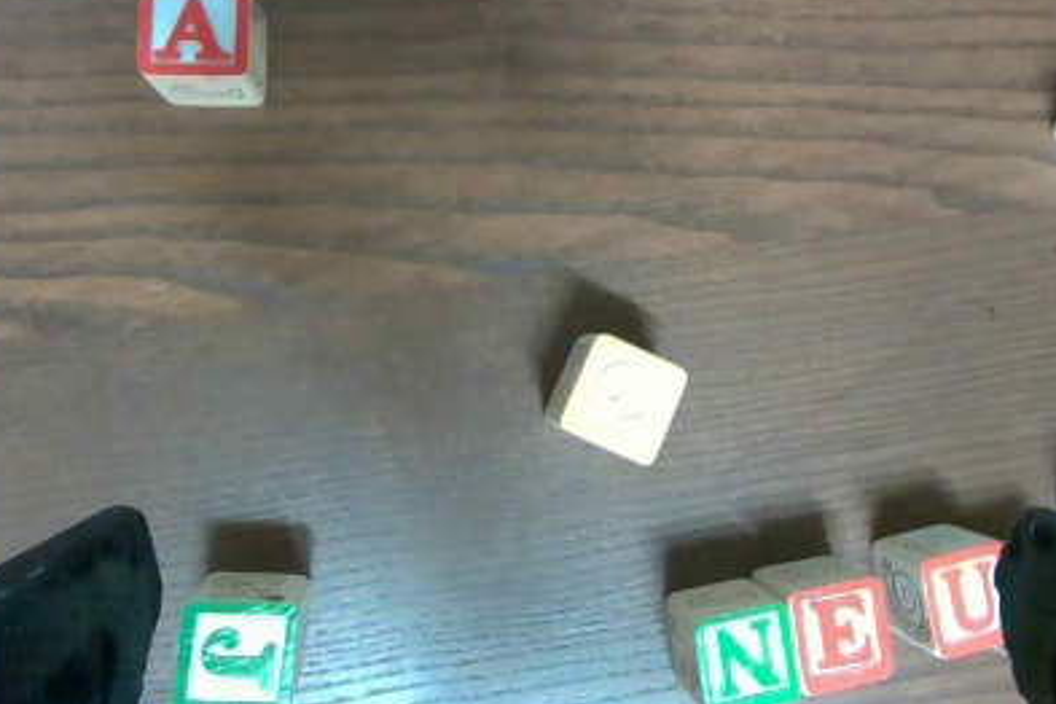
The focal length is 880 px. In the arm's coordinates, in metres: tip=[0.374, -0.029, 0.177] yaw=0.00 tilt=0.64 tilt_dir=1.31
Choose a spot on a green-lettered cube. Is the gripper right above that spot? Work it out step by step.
Green-lettered cube: pixel (729, 622)
Where the gripper would land: (452, 446)
Offset right in the picture: about 0.078 m
Offset up in the picture: about -0.047 m
Picture right, in the arm's axes = (cos(yaw), sin(yaw)) = (cos(0.00), sin(0.00)) = (1.000, 0.000)
Picture up, in the arm's axes = (-sin(yaw), cos(yaw)) = (0.000, 1.000)
Move = offset right * picture right + offset up * picture up = 0.078 * (1.000, 0.000) + (-0.047) * (0.000, 1.000) = (0.078, -0.047) m
Target = tip + move = (0.374, -0.029) + (0.078, -0.047) = (0.452, -0.076) m
Distance to move = sqrt(0.078^2 + (-0.047)^2) = 0.091 m
Lined up (within 0.02 m)? 0.091 >= 0.02, so no
